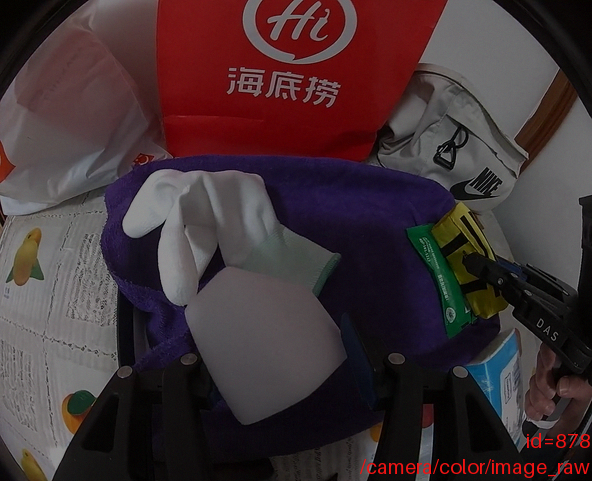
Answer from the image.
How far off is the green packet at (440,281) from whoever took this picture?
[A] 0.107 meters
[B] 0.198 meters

[B] 0.198 meters

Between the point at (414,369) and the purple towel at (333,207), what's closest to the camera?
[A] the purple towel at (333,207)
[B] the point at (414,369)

[B] the point at (414,369)

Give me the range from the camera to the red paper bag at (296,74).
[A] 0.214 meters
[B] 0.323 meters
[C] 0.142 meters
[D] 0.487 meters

[C] 0.142 meters

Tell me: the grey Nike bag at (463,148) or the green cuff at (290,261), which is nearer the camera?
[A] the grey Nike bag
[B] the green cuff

[B] the green cuff

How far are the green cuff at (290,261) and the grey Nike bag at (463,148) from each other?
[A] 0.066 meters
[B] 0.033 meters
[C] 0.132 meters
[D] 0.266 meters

[D] 0.266 meters

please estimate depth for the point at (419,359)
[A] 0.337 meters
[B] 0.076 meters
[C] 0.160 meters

[C] 0.160 meters

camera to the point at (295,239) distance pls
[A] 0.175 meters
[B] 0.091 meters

[A] 0.175 meters

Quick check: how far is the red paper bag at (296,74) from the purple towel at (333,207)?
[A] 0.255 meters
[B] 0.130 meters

[B] 0.130 meters

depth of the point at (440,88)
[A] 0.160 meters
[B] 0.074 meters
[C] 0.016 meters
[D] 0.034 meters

[A] 0.160 meters

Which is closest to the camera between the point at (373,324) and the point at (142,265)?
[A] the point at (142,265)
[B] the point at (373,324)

[A] the point at (142,265)

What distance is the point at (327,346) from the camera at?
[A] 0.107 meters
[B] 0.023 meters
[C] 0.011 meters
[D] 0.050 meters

[A] 0.107 meters

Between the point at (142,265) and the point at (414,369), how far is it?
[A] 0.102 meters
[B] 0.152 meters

[B] 0.152 meters

